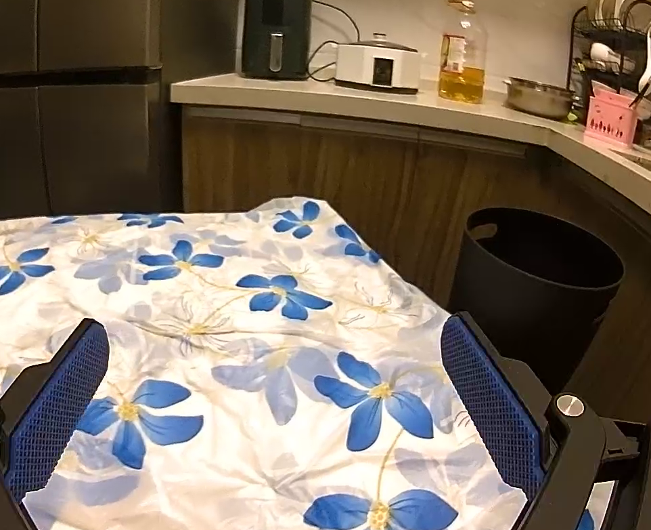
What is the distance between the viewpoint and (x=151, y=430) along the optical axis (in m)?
0.26

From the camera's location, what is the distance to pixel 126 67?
2.614 ft

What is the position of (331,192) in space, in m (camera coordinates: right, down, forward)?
(0.017, -0.183, 1.044)

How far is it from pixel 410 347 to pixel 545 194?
0.78 m

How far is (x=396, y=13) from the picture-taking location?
127.1cm

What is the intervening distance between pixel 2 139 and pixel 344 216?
1.05m

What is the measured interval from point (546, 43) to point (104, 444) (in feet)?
5.68

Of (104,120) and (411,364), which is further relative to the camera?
(104,120)

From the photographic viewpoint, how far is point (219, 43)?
3.909ft

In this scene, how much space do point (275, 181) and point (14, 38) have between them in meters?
0.86

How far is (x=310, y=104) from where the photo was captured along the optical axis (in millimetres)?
932

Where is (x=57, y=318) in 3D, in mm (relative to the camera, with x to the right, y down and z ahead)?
(-253, 60, 335)

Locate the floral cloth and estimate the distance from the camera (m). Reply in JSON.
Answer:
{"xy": [159, 318], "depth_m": 0.370}

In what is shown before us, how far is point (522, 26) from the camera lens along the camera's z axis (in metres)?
1.24

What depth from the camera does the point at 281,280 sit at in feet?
1.56

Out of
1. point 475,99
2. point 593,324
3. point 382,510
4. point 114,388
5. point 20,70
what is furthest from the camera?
point 475,99

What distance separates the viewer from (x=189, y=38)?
3.182 feet

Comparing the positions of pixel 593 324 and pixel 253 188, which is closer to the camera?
pixel 593 324
